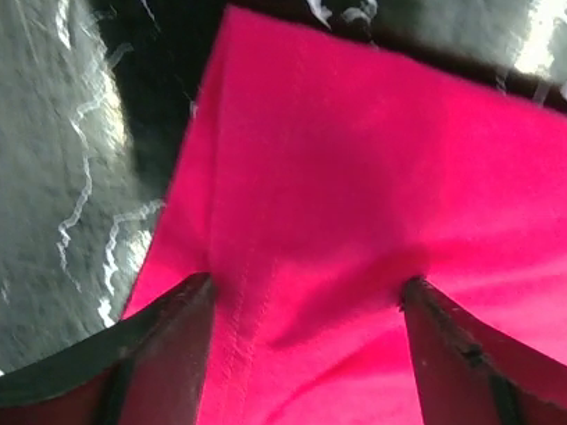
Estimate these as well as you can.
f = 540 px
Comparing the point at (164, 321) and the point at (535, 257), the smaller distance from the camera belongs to the point at (164, 321).
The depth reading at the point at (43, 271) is 6 inches.
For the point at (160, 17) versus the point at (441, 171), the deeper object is the point at (441, 171).
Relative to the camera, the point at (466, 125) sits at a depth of 5 inches.
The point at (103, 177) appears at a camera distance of 5 inches.
